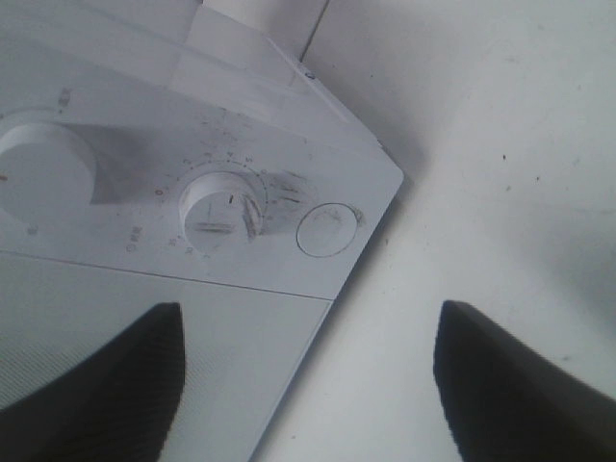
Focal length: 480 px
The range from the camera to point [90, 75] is 185 mm.
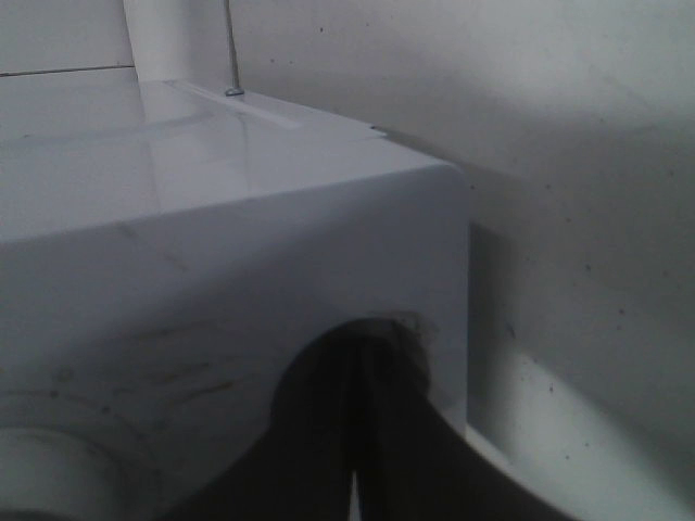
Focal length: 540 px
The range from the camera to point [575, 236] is 107 mm.
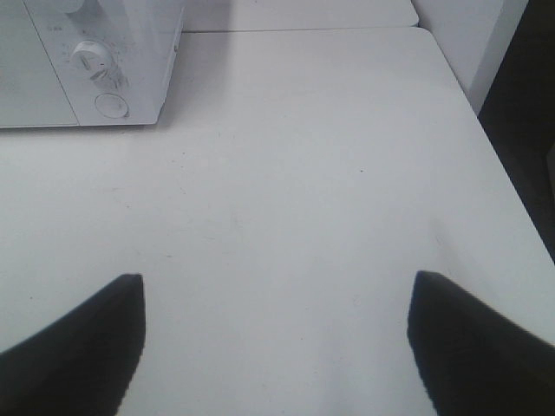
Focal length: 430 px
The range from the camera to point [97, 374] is 90 mm.
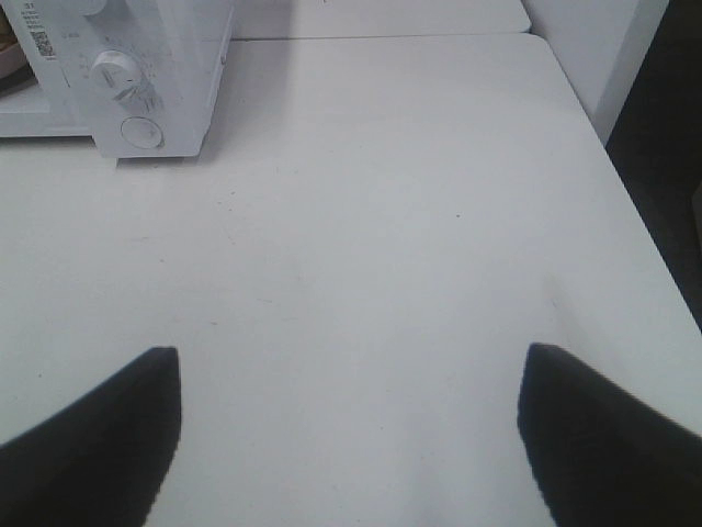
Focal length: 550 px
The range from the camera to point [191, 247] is 468 mm.
